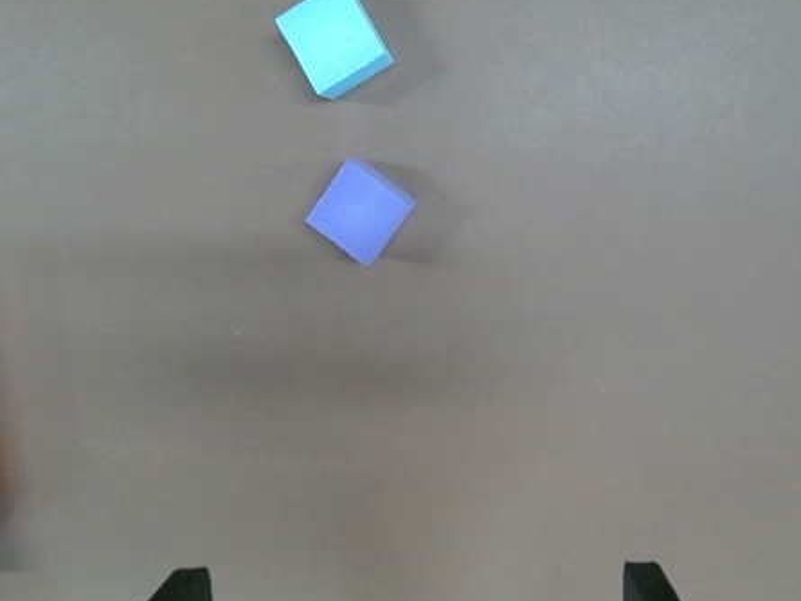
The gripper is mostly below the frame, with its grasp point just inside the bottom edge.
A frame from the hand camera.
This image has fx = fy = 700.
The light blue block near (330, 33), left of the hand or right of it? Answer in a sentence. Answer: Relative to the gripper, the light blue block near (330, 33) is on the left.
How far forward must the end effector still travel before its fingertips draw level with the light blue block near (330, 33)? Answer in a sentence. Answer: Ignoring sideways offset, the light blue block near (330, 33) is ahead of the fingertips along the gripper's axis by 37.2 centimeters.
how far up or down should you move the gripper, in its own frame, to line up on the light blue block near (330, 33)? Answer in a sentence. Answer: The up/down offset of the light blue block near (330, 33) from the tool axis, in the tool frame, is 23.0 centimeters up.
